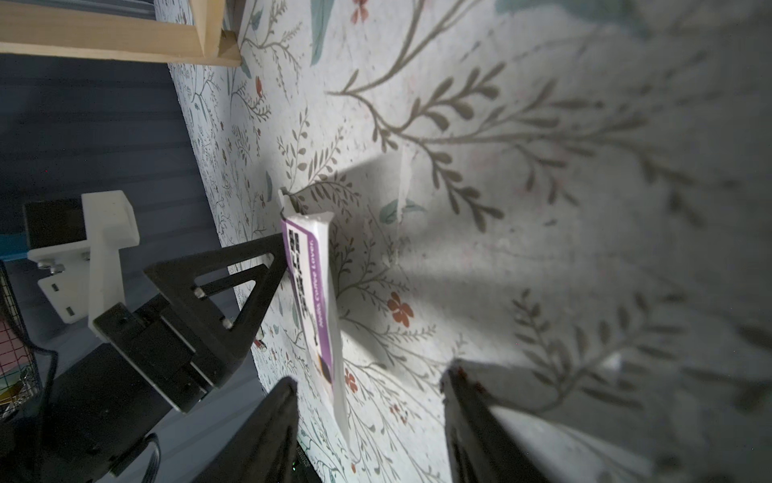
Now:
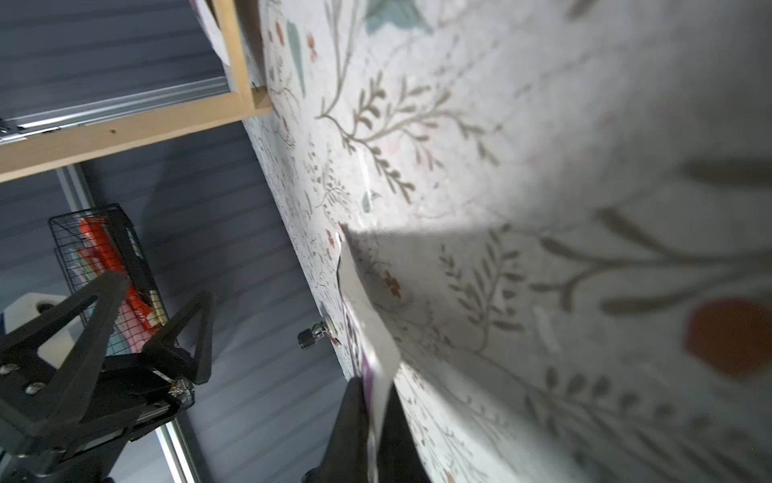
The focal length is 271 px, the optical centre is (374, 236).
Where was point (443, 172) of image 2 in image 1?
[576, 210]
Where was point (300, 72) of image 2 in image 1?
[320, 30]
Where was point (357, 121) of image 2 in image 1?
[418, 114]
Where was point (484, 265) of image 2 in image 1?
[602, 327]
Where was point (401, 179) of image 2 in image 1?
[478, 200]
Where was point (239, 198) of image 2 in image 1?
[148, 159]
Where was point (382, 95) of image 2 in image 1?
[491, 95]
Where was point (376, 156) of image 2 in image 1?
[440, 164]
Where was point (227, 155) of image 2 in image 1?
[140, 102]
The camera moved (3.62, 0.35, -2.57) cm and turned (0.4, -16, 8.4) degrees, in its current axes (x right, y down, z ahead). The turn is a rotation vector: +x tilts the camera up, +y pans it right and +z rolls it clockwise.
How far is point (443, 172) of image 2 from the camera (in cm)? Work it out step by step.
Same point in image 1: (576, 210)
Lens distortion: small
Without the rotation = (576, 210) rotated by (-0.4, 16, -8.4) degrees = (720, 159)
Parallax in x = 720 - 443 = 277 px
Pixels from centre = 720 - 374 = 346 px
Depth = (focal length × move right - pixels from centre × move ahead) / parallax = (271 × 3.62 - 346 × (-2.57)) / 277 = (981.02 - (-889.22)) / 277 = 1870.24 / 277 = 6.8 cm
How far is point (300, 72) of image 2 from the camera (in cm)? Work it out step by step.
Same point in image 1: (320, 30)
Lens distortion: small, but non-square pixels can throw off triangulation
Depth by eye ≈ 13.8 cm
